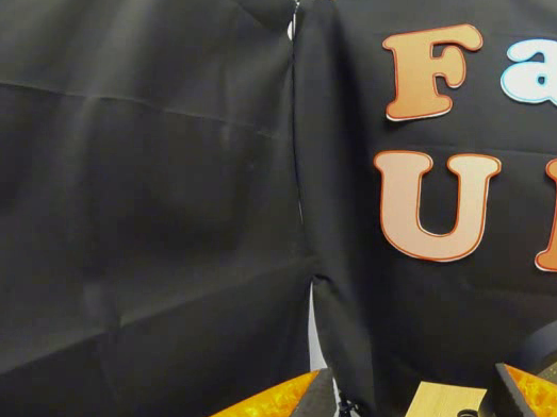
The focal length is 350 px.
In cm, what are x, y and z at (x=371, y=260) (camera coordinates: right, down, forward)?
(26.4, 17.1, 94.6)

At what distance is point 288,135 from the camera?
1.00 metres

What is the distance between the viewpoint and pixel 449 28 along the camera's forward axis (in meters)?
0.75

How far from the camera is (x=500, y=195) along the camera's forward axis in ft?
2.21

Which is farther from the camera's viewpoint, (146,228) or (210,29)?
(210,29)

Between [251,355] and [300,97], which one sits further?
[300,97]

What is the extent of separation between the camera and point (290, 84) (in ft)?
3.37

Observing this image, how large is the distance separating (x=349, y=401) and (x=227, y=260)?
2.547 ft

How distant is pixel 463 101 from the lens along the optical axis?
0.74 metres

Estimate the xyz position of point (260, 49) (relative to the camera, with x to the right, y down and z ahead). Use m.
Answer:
(-0.091, -0.509, 0.891)

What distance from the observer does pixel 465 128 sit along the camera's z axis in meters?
0.73

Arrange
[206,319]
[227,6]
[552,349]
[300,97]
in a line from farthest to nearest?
[300,97] > [227,6] > [206,319] > [552,349]

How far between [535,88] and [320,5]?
31.41 inches

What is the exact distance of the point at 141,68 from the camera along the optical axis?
1.834 feet

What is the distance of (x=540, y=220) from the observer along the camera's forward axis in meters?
0.61

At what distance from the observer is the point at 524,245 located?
63.4cm

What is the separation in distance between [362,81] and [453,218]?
52.0 centimetres

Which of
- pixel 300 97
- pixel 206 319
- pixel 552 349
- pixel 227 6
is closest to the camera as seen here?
pixel 552 349

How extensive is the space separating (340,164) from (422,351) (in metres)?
0.67

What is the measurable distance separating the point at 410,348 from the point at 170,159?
2.771 feet

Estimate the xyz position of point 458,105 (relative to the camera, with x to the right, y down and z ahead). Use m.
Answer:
(0.436, -0.310, 0.744)

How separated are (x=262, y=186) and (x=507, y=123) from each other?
0.64 meters

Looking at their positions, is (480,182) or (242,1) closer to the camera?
(480,182)
